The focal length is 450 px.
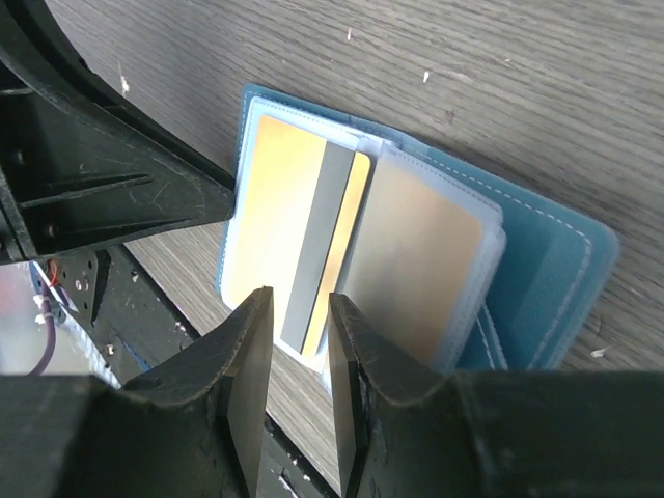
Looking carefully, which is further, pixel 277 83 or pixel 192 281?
pixel 192 281

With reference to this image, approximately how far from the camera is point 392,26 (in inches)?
5.80

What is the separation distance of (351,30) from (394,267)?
0.086 meters

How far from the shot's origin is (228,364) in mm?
84

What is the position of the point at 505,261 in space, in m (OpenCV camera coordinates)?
(0.050, 0.004, 0.131)

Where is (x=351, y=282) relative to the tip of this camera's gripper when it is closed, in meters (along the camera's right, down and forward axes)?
(0.018, -0.006, 0.002)

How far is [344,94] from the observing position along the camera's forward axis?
16.3cm

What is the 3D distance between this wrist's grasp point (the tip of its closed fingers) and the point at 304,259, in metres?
0.024

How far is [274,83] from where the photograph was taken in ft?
0.603

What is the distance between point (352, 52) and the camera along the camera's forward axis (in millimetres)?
158

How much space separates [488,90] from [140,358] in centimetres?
27.5

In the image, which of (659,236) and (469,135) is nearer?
(659,236)

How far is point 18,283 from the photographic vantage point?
1.521ft

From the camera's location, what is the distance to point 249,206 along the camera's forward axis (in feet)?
0.607

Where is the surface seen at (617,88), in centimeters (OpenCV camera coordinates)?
(7.0, -3.9, 11.3)

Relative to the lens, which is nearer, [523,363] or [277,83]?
[523,363]

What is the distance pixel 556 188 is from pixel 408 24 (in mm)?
69

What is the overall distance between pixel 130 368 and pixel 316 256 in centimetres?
21.9

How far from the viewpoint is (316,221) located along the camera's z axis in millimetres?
161

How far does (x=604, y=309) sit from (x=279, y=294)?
0.365ft

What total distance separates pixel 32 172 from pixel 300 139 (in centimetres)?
9.8

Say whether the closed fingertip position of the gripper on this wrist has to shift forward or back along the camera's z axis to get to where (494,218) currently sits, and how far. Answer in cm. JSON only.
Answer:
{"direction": "back", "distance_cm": 3.8}

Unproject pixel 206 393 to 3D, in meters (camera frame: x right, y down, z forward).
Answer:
(-0.018, 0.021, 0.062)

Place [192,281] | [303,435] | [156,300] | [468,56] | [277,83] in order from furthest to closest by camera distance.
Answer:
[156,300] → [192,281] → [303,435] → [277,83] → [468,56]

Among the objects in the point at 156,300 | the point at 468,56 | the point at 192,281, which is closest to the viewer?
the point at 468,56

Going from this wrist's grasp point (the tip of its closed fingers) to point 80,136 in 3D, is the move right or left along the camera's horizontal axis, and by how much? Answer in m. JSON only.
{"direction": "left", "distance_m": 0.079}

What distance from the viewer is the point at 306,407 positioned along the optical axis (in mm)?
206
